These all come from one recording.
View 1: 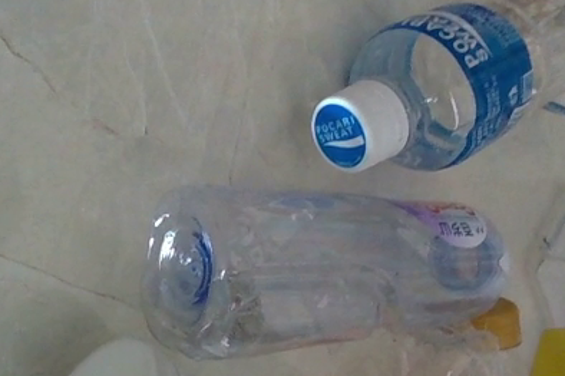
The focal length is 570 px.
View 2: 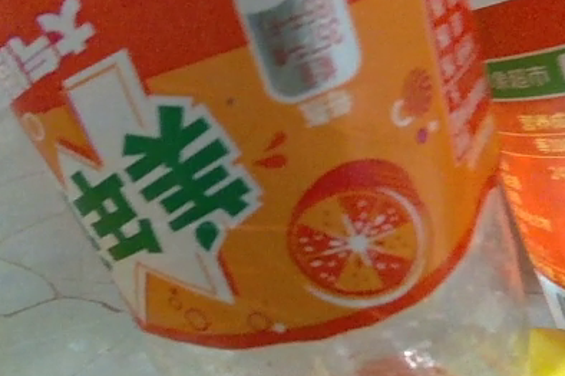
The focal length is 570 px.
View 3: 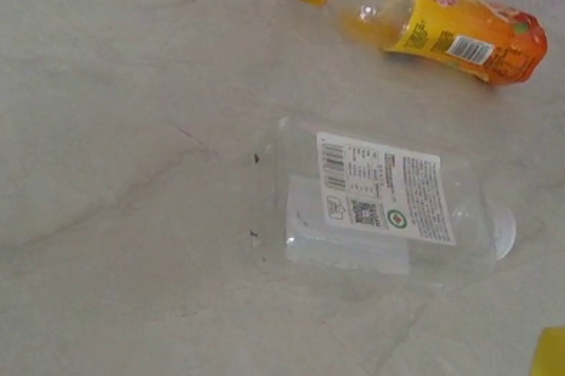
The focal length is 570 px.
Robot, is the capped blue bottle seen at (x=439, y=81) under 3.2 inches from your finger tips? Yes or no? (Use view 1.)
no
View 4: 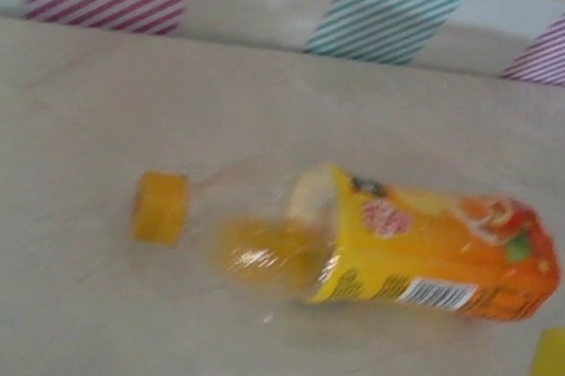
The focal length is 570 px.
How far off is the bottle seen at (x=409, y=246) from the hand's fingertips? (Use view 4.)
6.6 inches
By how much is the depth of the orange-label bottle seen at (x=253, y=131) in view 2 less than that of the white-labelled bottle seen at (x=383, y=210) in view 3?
10.4 inches
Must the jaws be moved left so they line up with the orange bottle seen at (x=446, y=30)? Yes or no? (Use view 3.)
no
